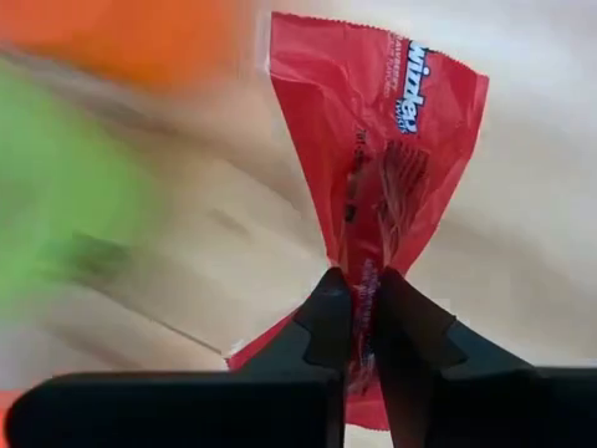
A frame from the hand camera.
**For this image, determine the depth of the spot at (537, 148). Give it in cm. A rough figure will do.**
22 cm.

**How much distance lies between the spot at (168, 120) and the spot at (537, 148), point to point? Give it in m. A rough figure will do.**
0.24 m.

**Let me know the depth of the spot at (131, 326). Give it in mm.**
287 mm.

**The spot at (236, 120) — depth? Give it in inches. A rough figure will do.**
11 in.

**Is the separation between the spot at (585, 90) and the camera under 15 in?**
Yes.

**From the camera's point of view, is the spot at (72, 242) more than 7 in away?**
Yes.

